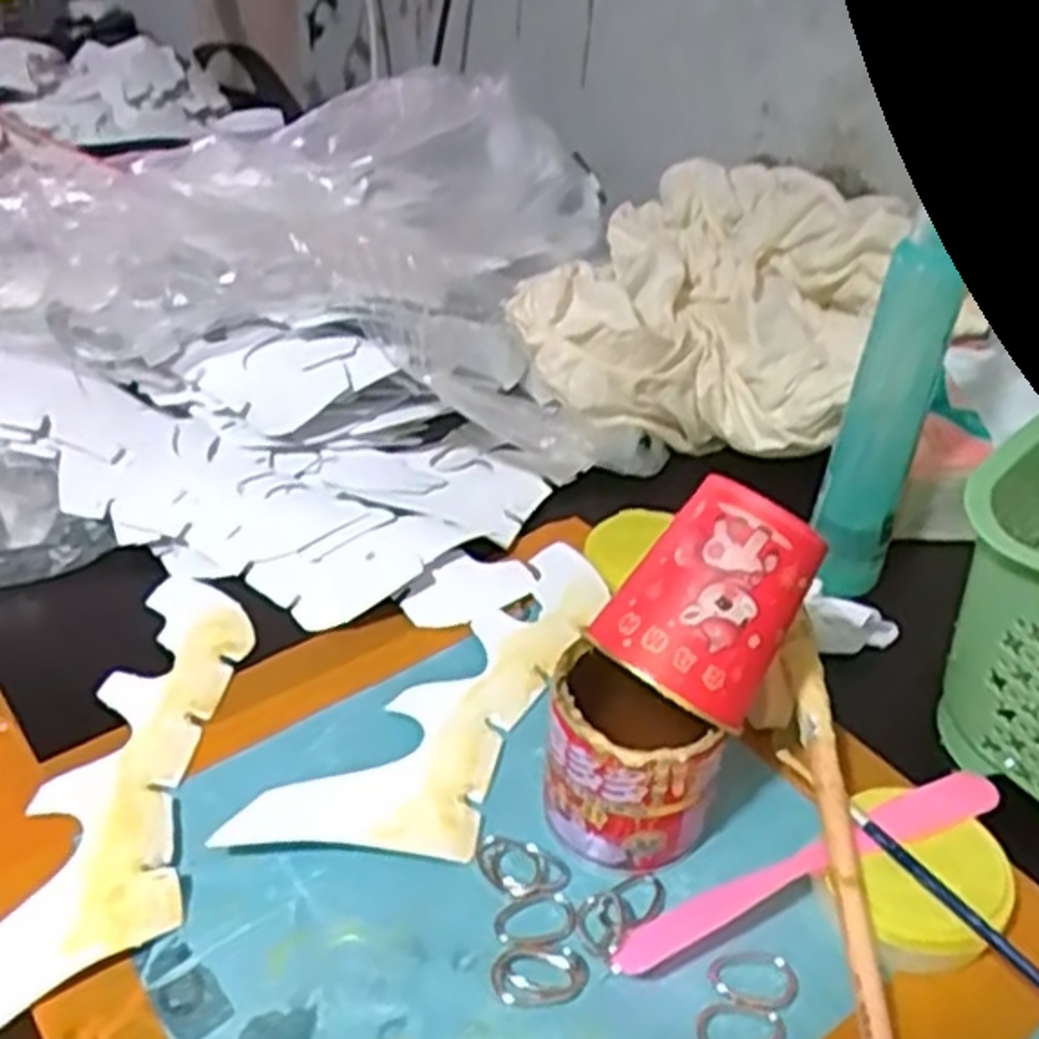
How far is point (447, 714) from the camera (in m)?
0.456
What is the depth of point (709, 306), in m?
0.587
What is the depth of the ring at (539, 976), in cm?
36.2
